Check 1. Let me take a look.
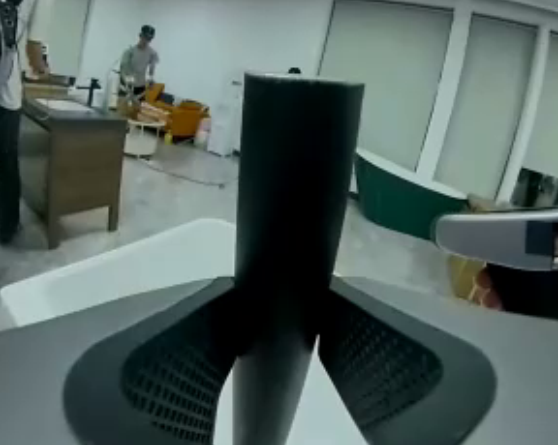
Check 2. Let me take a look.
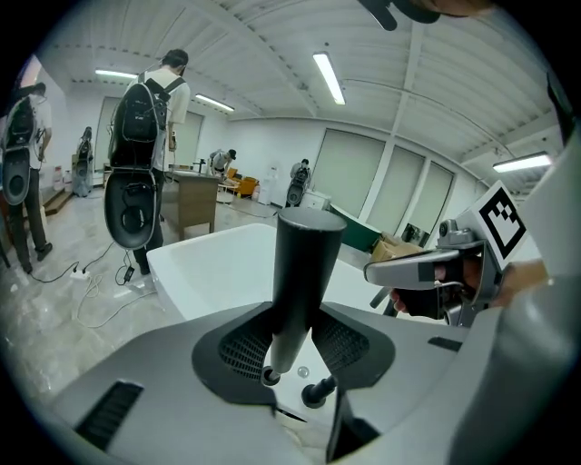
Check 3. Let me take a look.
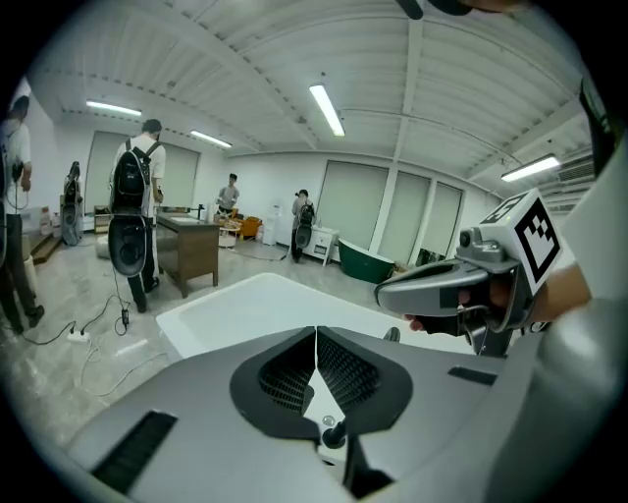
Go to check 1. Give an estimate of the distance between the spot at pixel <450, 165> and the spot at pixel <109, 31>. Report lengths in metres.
~5.84 m

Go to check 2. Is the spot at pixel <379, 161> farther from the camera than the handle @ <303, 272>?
Yes

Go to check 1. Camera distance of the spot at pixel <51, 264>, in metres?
~1.35 m

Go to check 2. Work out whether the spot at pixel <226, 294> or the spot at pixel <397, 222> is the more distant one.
The spot at pixel <397, 222>

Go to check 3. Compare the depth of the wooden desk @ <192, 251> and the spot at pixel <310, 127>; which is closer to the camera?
The wooden desk @ <192, 251>

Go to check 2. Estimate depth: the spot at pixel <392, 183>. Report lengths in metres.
~2.66 m

